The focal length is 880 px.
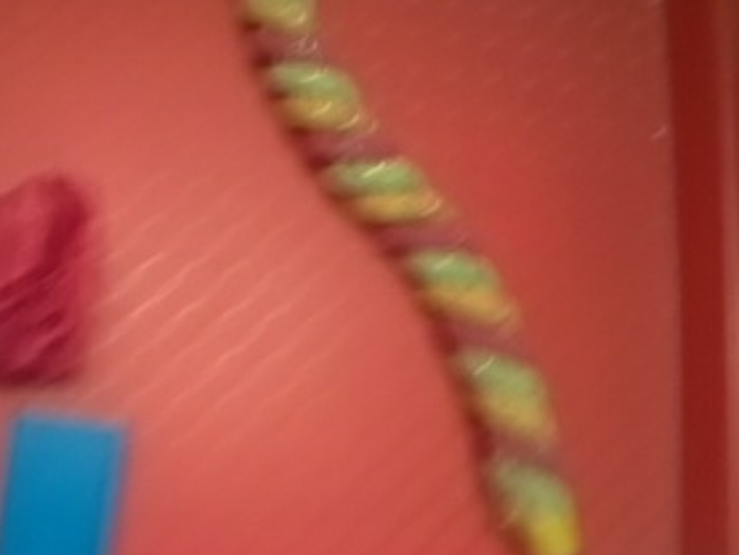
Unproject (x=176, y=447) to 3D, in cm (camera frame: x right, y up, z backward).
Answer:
(-5.1, -4.5, -22.8)

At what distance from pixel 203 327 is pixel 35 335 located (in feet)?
0.15

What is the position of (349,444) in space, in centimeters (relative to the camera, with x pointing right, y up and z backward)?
(-0.5, -4.5, -24.0)

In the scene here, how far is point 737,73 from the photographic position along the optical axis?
0.28 m

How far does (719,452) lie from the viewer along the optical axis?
0.25 meters

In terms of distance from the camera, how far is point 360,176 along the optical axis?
25.4cm

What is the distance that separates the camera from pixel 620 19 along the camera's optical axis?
290 millimetres

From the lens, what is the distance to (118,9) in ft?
0.84

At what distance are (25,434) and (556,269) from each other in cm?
15.6

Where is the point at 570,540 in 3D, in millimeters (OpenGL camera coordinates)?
(55, -70, -238)

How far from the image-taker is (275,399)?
0.781 feet

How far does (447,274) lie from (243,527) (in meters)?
0.09

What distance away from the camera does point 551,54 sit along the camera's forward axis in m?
0.28

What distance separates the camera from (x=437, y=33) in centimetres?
27.5

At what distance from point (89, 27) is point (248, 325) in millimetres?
98

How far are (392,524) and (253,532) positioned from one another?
0.04 metres

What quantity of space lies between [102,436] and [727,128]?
0.641 feet

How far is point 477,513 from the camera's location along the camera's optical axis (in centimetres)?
24.2
